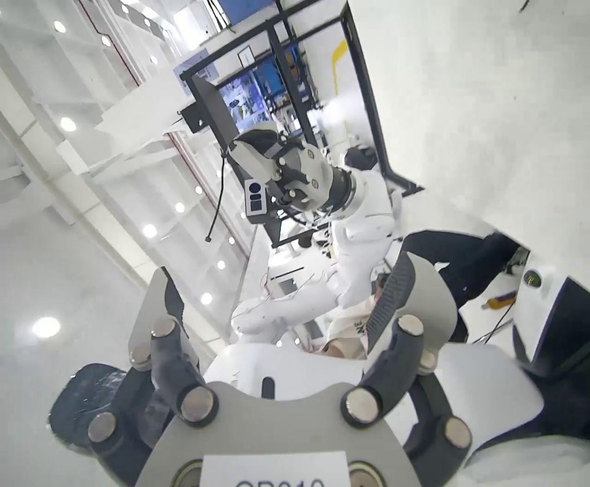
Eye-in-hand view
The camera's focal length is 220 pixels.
The surface at [378, 456] and the surface at [456, 352] are 0.50 m apart.
The surface at [352, 223] and the surface at [116, 88] are 4.28 m apart.
The surface at [73, 18] and the surface at [523, 102] are 4.72 m apart.
From where the picture was taken, the surface at [523, 102] is about 0.18 m away.
